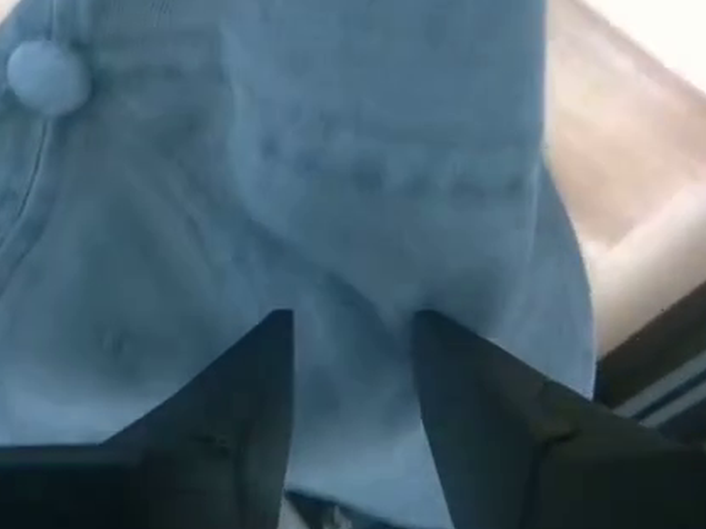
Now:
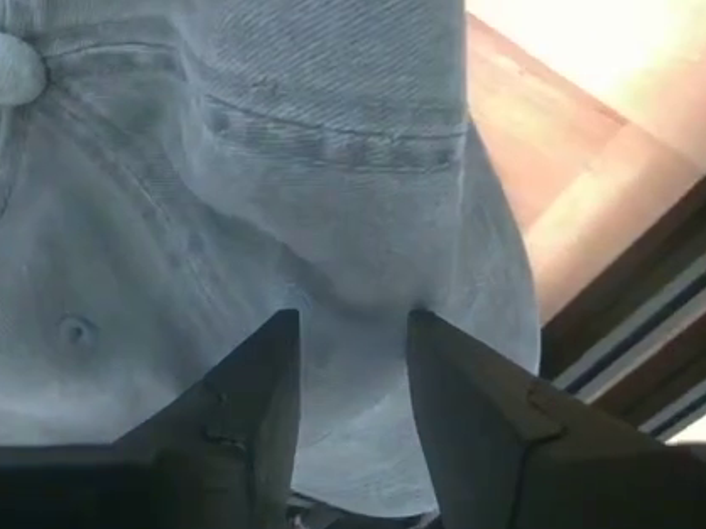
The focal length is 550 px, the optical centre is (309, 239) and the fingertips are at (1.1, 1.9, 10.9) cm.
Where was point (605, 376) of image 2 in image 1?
[678, 404]
